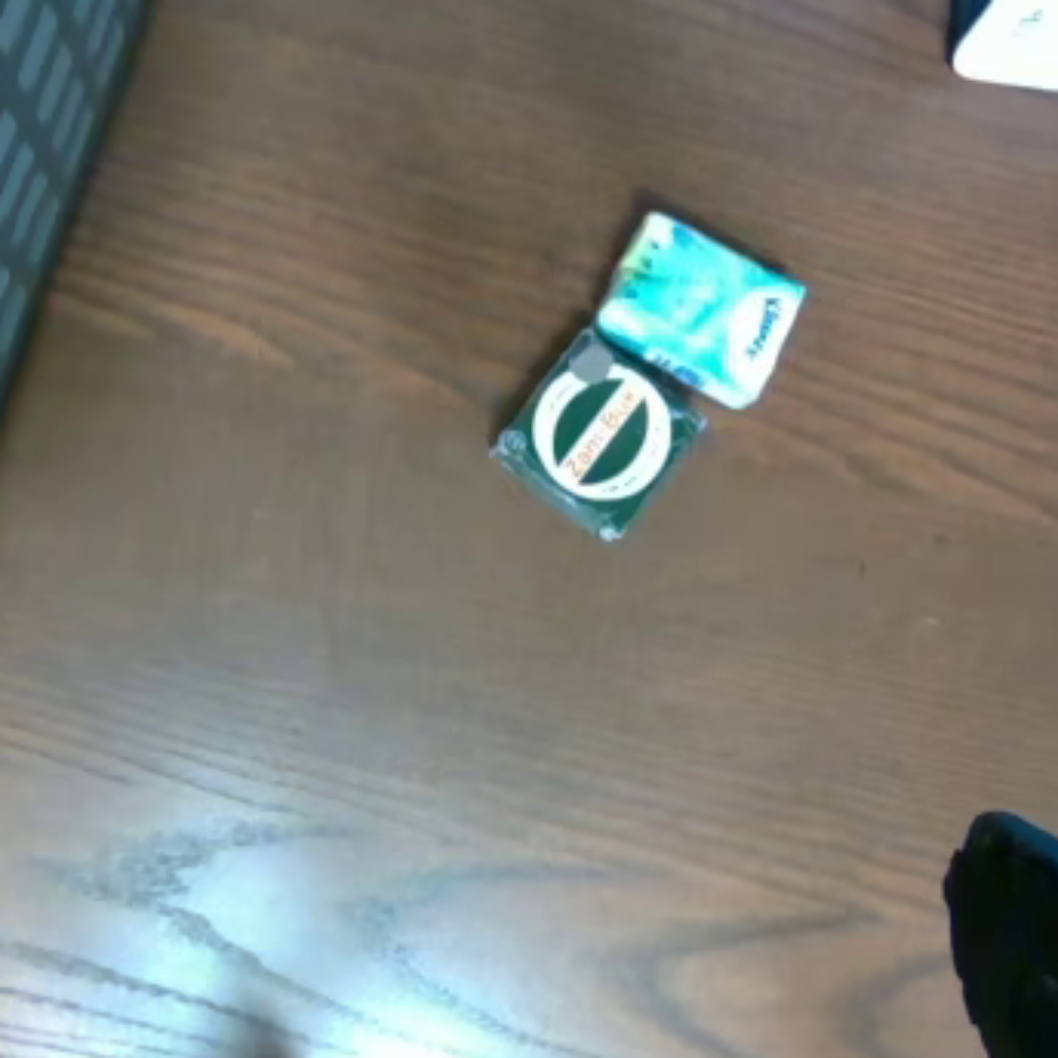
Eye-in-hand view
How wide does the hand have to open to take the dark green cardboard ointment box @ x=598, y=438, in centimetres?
Roughly 6.2 cm.
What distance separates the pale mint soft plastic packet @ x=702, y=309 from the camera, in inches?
Depth: 15.8 in.
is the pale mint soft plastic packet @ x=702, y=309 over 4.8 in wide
nope
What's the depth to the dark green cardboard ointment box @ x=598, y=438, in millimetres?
About 400 mm.
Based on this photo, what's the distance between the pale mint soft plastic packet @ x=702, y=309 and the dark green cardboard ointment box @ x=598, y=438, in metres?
I get 0.067 m.
